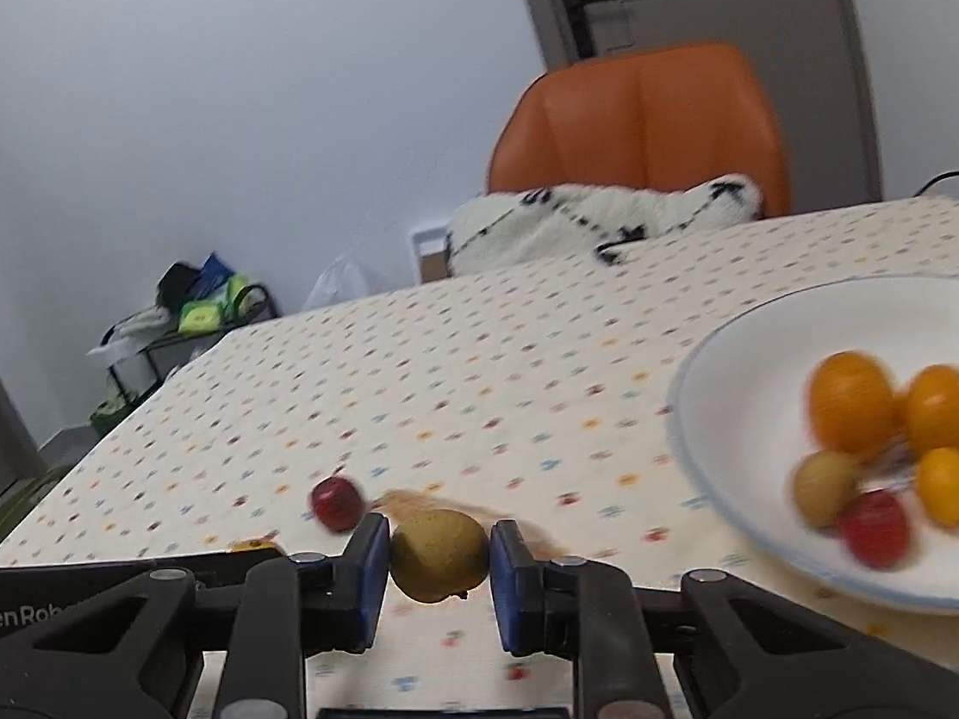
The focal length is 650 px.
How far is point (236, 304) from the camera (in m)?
1.874
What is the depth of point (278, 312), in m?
2.065
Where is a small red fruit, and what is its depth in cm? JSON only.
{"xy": [337, 502], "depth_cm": 28.3}
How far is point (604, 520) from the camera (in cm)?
24.2
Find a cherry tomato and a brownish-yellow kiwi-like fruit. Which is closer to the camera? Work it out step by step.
Cherry tomato: at (873, 525), depth ≈ 16.3 cm
Brownish-yellow kiwi-like fruit: at (437, 545), depth ≈ 12.6 cm
Compare the depths: 12.6 < 16.3
Answer: brownish-yellow kiwi-like fruit
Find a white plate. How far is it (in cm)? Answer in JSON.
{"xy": [738, 428], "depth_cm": 23.5}
